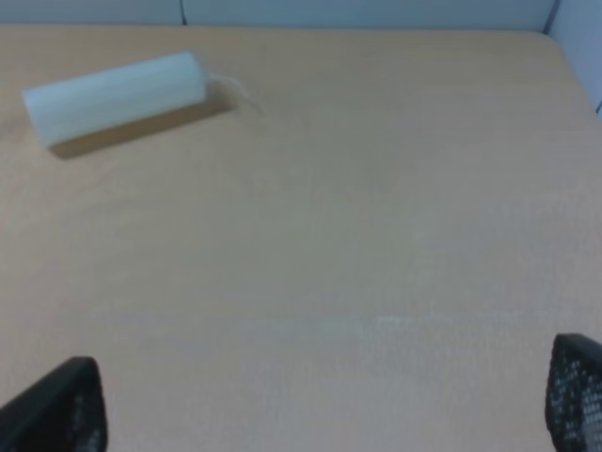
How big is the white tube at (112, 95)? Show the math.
Physical size ≈ 14.5 cm
Endpoints: (31, 119), (202, 69)
Size in pixels = √((202 - 31)² + (119 - 69)²) = 178 px
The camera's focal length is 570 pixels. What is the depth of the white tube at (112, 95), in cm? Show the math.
Distance from the camera = focal length · physical size / size in pixels = 570 · 14.5 / 178 = 46.4 cm
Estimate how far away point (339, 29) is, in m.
0.65
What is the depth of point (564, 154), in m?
0.53
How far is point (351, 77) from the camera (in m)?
0.59
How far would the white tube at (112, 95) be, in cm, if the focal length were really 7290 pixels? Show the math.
Distance from the camera = focal length · physical size / size in pixels = 7290 · 14.5 / 178 = 593.8 cm
